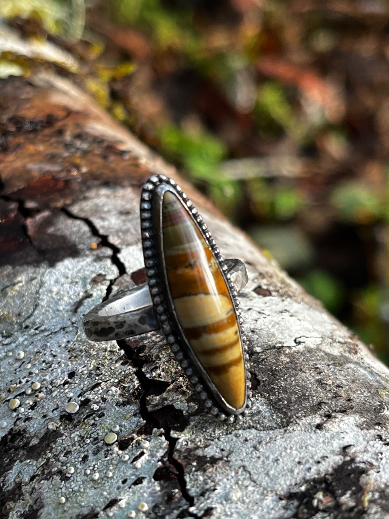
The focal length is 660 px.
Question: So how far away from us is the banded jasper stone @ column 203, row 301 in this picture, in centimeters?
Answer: around 8.0 cm

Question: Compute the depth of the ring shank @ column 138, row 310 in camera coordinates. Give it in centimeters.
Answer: around 8.0 cm

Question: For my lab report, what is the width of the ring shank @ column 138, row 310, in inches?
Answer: around 0.2 in

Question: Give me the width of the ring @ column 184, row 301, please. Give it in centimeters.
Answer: around 2.1 cm

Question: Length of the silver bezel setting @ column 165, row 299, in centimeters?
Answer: around 3.1 cm

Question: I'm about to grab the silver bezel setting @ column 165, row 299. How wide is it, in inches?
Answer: around 0.4 in

